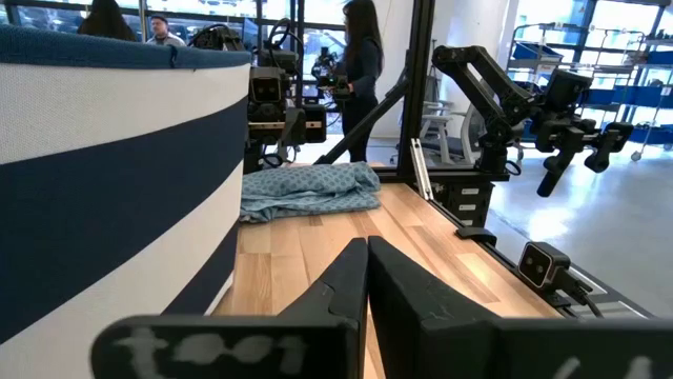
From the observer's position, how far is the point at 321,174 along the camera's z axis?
2.262ft

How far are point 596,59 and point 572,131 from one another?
422.9 cm

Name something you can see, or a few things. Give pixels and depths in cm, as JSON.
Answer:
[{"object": "bin", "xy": [117, 179], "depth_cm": 15.3}]

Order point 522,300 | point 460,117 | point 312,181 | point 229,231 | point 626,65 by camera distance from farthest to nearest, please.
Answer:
point 626,65 > point 460,117 > point 312,181 > point 522,300 > point 229,231

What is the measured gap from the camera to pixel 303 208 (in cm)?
61.0

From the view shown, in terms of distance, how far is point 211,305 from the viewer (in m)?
0.334

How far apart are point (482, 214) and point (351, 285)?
0.902 meters

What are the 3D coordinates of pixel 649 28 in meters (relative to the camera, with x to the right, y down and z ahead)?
(3.393, -1.793, 3.694)

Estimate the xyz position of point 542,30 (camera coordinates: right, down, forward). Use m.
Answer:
(2.297, -1.843, 3.811)

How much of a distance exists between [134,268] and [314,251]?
324 mm

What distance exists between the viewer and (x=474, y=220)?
894 millimetres

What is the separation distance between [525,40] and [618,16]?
3.223 feet

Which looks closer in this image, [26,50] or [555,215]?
[26,50]

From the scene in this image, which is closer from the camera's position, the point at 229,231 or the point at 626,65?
the point at 229,231

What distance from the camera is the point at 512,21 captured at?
3835 millimetres

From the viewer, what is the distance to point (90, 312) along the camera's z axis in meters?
0.156

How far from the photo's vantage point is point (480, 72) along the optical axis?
81.5 centimetres

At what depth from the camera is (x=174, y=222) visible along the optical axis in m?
0.219
